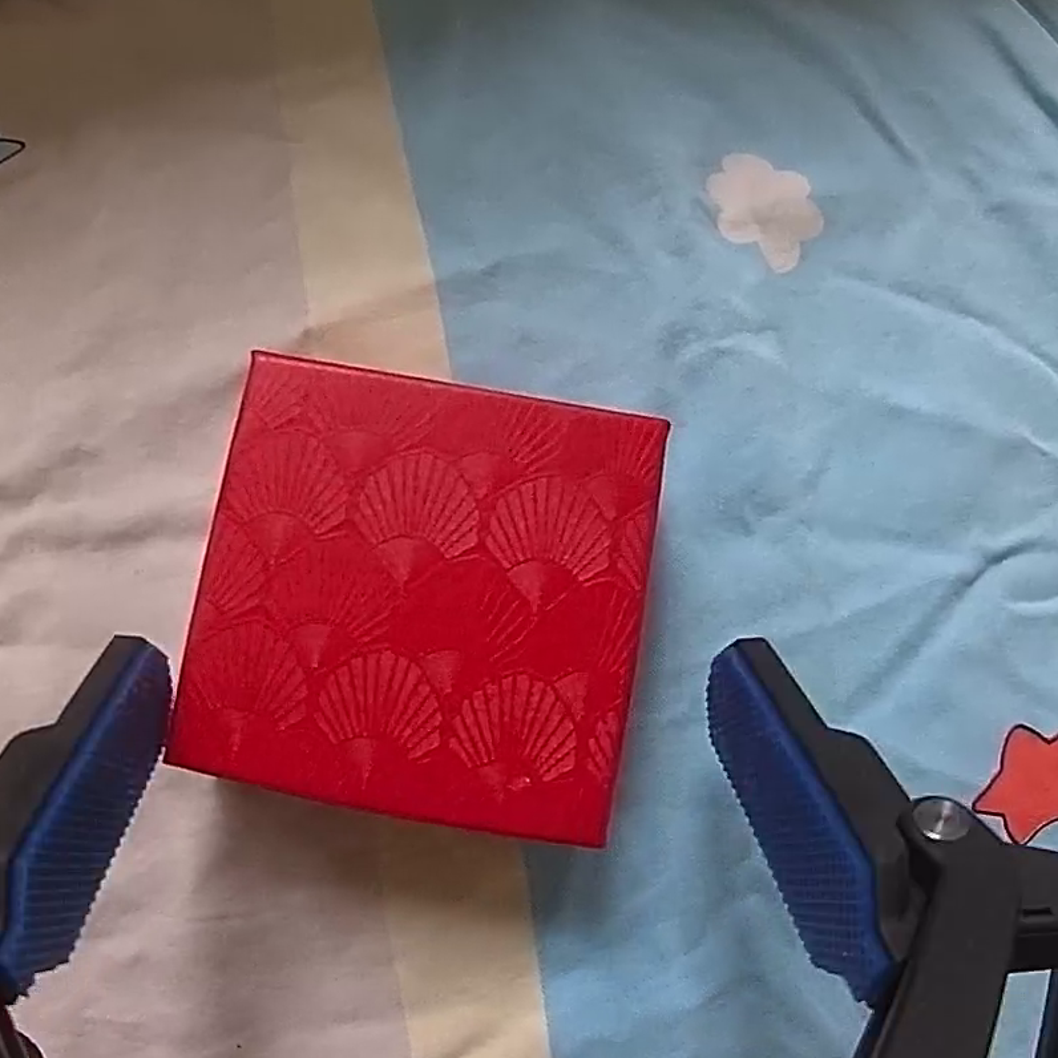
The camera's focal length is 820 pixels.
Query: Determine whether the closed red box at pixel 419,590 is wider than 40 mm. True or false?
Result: True.
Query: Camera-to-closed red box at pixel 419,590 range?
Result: 116 mm.
